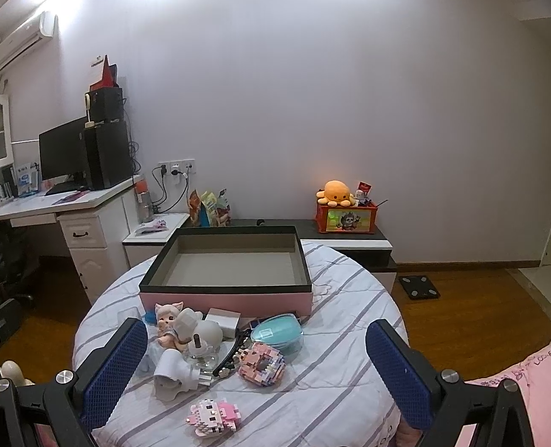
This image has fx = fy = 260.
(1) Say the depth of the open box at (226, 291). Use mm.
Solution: Close to 380 mm.
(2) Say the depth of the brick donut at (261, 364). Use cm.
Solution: Estimated at 28.3 cm.
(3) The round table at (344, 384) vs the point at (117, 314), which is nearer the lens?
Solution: The round table at (344, 384), it seems.
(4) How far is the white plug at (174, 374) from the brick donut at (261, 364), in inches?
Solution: About 4.1 in, straight-line.
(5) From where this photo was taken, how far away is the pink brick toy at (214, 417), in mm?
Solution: Roughly 210 mm.
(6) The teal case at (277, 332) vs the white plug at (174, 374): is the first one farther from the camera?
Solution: yes
